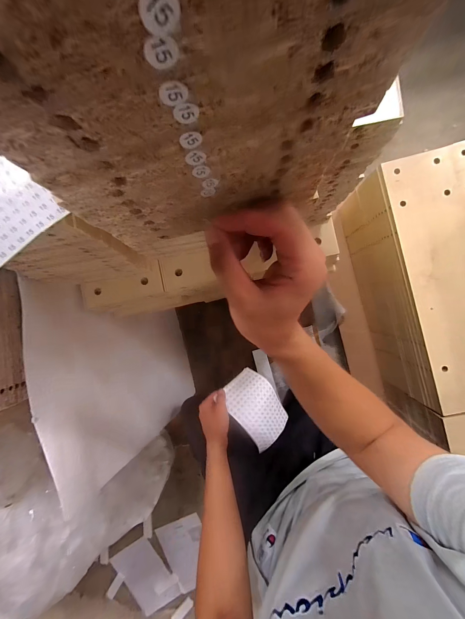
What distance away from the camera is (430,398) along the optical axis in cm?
65.0

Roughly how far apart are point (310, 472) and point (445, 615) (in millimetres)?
355

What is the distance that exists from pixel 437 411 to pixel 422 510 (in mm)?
542

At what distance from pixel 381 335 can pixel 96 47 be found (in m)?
0.920

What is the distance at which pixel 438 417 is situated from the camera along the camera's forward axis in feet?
2.088

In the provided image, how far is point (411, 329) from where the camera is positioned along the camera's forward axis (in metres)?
0.658

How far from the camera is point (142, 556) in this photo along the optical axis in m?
1.121

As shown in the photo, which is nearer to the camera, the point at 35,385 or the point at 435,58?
the point at 35,385

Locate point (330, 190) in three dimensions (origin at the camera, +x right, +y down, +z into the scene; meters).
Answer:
(0.130, -0.158, 0.332)

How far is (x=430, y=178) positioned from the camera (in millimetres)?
622

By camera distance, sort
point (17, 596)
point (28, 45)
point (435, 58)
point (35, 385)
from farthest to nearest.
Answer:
point (435, 58) > point (17, 596) > point (35, 385) > point (28, 45)

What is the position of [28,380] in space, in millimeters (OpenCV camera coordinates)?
(-320, 112, 392)

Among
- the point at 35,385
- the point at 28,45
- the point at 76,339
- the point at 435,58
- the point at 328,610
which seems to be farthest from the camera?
the point at 435,58

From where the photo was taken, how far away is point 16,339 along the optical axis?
381 mm

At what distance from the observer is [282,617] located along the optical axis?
0.739ft

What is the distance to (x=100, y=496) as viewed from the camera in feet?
2.168

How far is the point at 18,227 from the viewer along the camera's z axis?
23.5 centimetres

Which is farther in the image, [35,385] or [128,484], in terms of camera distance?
[128,484]

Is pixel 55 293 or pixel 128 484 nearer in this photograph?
pixel 55 293

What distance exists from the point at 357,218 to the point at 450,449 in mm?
703

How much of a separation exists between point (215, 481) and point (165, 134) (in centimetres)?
51.1

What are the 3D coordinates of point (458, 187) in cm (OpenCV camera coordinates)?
(55.8, -30.0, 61.7)

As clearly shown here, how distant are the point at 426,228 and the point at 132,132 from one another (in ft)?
2.484
